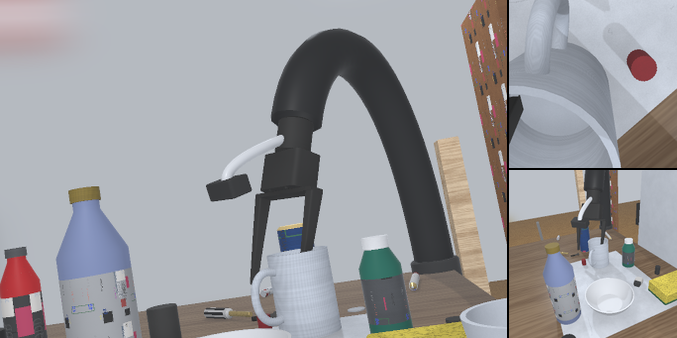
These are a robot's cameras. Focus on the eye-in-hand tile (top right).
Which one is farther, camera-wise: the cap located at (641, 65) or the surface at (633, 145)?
the surface at (633, 145)
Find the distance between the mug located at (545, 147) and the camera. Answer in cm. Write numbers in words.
eighteen centimetres
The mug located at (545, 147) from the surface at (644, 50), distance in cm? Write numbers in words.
ten centimetres
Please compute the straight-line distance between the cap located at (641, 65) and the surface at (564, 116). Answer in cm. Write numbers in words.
seven centimetres
